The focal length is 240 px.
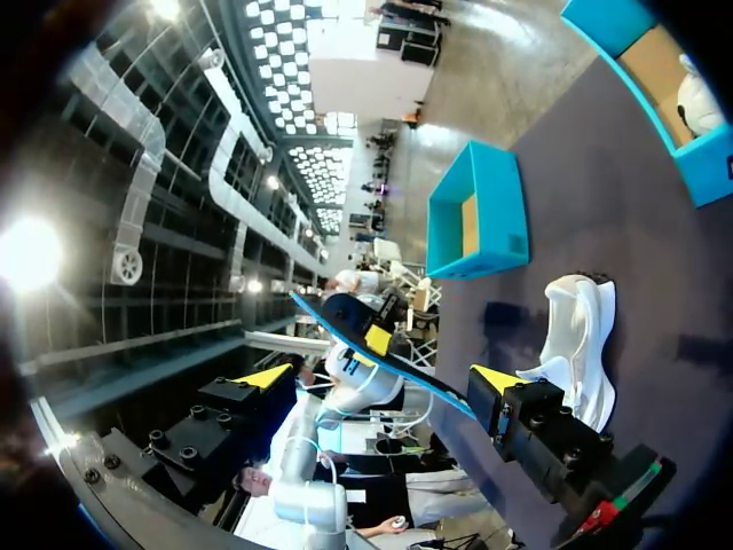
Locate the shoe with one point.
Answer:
(577,343)

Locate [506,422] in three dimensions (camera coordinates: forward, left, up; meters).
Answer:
(0.071, -0.047, -0.053)

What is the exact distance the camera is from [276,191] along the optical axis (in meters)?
6.35

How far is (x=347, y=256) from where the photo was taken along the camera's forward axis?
7099 mm

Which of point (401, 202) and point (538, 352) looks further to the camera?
point (401, 202)

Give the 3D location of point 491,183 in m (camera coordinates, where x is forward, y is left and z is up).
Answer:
(0.481, -0.250, 0.224)

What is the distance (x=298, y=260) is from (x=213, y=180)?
3860mm

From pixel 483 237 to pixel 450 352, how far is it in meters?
0.56

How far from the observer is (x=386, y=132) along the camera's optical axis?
19.402 feet

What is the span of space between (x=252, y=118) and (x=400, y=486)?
23.363 ft

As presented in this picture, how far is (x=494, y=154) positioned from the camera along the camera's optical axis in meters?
0.49

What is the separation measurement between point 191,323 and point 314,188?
204.70 inches

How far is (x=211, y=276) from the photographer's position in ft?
15.30

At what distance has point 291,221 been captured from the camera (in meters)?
7.00

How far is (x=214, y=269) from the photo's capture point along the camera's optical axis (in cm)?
473.9

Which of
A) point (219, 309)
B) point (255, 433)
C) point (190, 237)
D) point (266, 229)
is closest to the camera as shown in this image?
point (255, 433)

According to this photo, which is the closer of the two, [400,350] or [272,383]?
[272,383]

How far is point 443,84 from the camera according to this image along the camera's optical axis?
126.56 inches
